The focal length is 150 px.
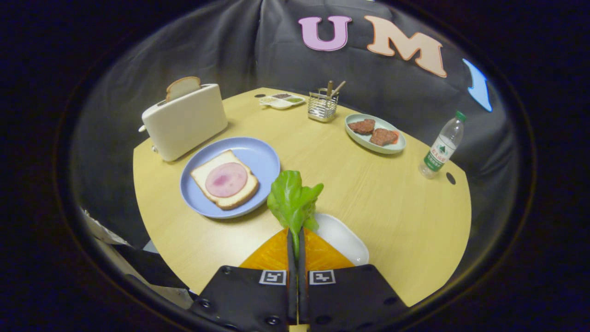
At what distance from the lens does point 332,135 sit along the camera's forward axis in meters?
0.42

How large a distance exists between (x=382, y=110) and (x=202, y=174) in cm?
72.1

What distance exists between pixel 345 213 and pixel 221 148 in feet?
1.03

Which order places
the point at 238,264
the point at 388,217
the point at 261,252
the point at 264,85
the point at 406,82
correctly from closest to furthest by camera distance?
the point at 261,252 < the point at 238,264 < the point at 388,217 < the point at 406,82 < the point at 264,85

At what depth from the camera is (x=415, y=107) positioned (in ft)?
1.42

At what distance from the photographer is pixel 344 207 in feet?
0.86

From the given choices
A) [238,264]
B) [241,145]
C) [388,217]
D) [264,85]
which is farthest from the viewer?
[264,85]

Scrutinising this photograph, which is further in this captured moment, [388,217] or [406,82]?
[406,82]

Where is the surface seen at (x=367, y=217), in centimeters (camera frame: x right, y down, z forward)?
(12.5, 9.6, 24.7)

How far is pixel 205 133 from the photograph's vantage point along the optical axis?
344mm

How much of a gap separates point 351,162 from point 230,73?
0.88 metres

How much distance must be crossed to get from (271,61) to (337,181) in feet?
2.89

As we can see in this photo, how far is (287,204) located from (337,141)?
0.31 metres

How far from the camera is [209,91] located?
27.5 centimetres

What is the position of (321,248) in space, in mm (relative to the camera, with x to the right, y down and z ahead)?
(18, 67, 101)

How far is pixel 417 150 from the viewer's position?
1.312 ft

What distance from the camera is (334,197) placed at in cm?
27.8

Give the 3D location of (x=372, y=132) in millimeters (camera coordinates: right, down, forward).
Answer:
(231, -145, 424)

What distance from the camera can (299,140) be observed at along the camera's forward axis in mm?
392

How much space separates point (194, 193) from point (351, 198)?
30.2 centimetres

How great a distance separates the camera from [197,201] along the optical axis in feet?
0.74

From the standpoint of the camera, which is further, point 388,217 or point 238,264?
point 388,217

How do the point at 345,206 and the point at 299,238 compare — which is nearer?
the point at 299,238
